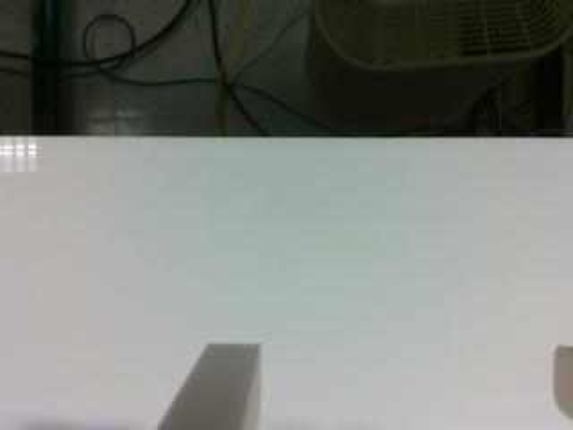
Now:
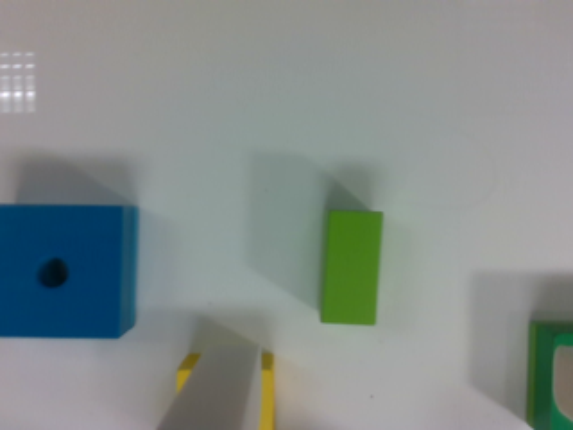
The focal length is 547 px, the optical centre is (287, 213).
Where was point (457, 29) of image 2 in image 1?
[464, 299]
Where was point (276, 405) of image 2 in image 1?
out of view
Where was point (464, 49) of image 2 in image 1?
[471, 318]
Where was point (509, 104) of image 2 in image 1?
[516, 373]
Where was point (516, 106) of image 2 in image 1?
[523, 375]
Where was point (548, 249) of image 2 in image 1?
out of view
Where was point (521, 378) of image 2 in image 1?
out of view
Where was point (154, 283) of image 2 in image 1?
out of view
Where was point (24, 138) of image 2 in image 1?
[35, 407]
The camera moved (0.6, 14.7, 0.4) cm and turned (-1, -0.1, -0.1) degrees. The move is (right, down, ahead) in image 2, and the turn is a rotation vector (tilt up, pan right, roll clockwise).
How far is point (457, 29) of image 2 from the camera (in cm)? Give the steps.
In image 1: (464, 299)
Lens distortion: small
Corrected for the turn = (464, 299) rotated by (1, 0.1, 0.1) degrees = (464, 290)
Parallax in y = 290 - 29 = 261 px
Pixels from centre = 290 - 213 = 77 px
Depth = (focal length · move down - pixels from centre · move ahead) / parallax = (547 · 14.7 - 77 · 0.4) / 261 = (8040.9 - 30.8) / 261 = 8010.1 / 261 = 30.7 cm
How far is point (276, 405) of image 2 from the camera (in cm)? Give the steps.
In image 1: out of view, so can't triangulate
Depth by eye ≈ 31.7 cm
